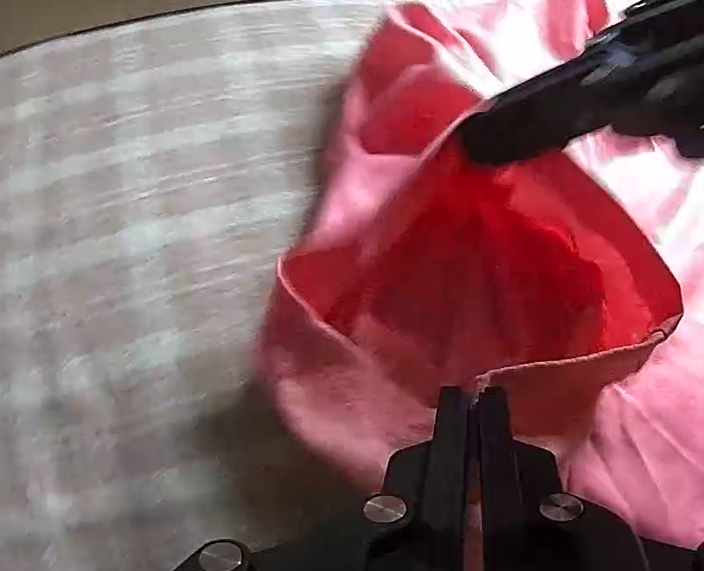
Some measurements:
**Question:** Need depth of point (131, 169) from the camera. A rough figure will do.
**Answer:** ~18 cm.

**Question:** Checking: how far is point (547, 281) from my camera right now? A rough figure will do.
**Answer:** ~16 cm.

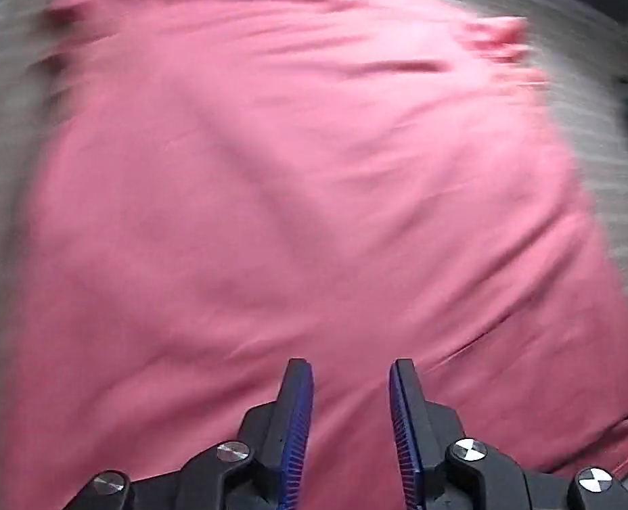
**Question:** Need depth of point (53, 129) from the camera. A rough figure will do.
**Answer:** ~26 cm.

**Question:** Checking: how far is point (129, 155) from my camera right now? A rough figure will do.
**Answer:** ~26 cm.

